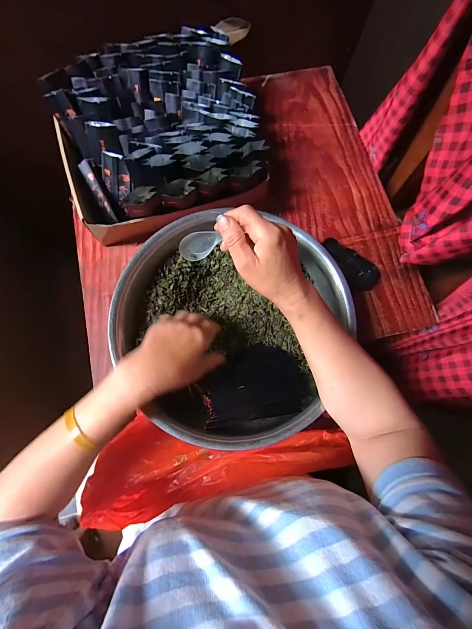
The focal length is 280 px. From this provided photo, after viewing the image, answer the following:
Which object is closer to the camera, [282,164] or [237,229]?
[237,229]

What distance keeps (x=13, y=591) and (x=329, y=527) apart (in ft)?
0.831

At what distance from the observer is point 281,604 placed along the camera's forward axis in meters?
0.214

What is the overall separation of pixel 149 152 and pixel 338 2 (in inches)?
19.73

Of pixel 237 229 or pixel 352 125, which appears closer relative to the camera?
pixel 237 229

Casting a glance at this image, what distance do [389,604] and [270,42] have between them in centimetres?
89.5

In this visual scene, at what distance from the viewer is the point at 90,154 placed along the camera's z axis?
483 mm

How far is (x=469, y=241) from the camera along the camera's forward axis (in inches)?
14.03

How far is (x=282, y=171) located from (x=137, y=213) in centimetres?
31.0

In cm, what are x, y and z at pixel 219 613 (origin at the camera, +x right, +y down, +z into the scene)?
(-1.3, 22.4, 21.0)

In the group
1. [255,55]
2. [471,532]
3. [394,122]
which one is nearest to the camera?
[471,532]

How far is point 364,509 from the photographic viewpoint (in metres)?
0.266

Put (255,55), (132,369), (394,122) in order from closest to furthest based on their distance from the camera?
(132,369), (394,122), (255,55)

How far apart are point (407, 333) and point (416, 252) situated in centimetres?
16.0

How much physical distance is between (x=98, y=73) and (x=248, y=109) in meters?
0.261

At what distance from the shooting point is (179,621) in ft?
0.684

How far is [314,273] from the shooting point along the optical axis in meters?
0.442

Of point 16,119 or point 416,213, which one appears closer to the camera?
point 416,213

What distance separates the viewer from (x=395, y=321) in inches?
19.83

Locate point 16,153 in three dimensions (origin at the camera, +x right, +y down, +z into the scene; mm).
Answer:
(-421, -309, 538)

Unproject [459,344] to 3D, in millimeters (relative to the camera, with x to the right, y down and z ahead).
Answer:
(332, 44, 415)

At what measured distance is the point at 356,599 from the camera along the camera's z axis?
0.646 feet

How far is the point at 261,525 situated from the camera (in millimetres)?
276
